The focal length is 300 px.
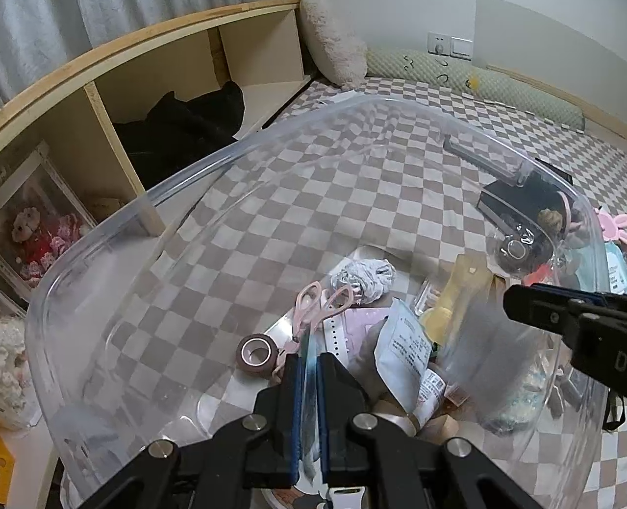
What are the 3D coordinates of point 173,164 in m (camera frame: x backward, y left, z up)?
(-0.481, 0.247, 0.166)

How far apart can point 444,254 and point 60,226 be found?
0.564m

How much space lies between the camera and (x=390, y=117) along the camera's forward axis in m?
0.295

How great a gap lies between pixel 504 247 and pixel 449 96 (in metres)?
0.685

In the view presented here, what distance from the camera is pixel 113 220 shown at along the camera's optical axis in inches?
5.71

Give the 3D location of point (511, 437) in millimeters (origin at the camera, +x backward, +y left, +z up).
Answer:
(-227, -216, -189)

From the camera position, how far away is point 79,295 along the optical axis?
5.25 inches

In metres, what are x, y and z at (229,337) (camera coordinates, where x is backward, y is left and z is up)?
(-0.318, 0.094, -0.091)

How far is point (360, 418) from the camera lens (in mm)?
75

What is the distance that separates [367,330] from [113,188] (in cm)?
36.9

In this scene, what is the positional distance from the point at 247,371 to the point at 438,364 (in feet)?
0.607

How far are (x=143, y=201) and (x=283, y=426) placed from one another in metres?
0.146

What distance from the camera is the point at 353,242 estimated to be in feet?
1.387

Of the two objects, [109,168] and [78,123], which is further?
[109,168]

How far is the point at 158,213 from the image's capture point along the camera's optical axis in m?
0.165

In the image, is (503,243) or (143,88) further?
(143,88)

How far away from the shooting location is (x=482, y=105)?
2.584 feet

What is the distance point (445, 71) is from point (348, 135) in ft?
2.897

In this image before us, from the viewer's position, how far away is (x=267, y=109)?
69.7 cm

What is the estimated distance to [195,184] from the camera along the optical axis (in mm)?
176

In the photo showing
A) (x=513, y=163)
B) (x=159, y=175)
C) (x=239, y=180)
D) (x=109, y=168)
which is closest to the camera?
(x=239, y=180)

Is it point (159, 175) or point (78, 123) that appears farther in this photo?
point (159, 175)

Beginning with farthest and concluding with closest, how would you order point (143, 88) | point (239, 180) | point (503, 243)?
1. point (143, 88)
2. point (503, 243)
3. point (239, 180)
